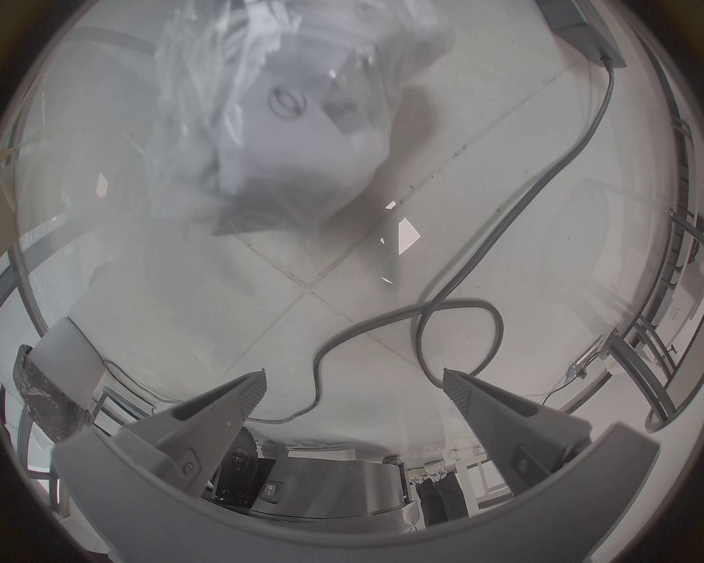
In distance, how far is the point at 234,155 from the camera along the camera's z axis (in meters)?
0.08

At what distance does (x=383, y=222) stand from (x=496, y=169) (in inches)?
3.26

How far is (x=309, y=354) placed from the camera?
16.6cm

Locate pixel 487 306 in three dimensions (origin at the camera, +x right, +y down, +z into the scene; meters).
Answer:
(0.123, 0.022, 0.148)

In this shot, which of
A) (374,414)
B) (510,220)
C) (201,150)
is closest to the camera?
(201,150)

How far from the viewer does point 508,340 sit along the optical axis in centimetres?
18.3

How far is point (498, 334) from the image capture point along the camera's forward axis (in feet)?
0.57

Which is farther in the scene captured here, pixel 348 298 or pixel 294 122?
pixel 348 298

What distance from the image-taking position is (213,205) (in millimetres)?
95

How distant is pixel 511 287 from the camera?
140 millimetres

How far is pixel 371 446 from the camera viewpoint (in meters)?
0.37

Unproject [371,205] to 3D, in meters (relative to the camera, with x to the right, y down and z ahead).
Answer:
(0.011, -0.043, 0.103)

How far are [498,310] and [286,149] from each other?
213mm

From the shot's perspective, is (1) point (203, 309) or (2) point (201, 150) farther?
(1) point (203, 309)

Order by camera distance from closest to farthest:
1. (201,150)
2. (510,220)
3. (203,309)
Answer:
(201,150) → (510,220) → (203,309)

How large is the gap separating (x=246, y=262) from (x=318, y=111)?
0.326ft

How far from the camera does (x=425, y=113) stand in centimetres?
7.7

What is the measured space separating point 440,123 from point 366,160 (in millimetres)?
48

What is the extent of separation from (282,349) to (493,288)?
0.19 metres

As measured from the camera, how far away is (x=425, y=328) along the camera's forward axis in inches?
6.18

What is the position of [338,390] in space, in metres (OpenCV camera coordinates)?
(-0.015, 0.128, 0.205)

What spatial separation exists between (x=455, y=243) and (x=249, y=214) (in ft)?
0.43

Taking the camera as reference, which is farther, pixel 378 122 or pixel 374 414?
pixel 374 414
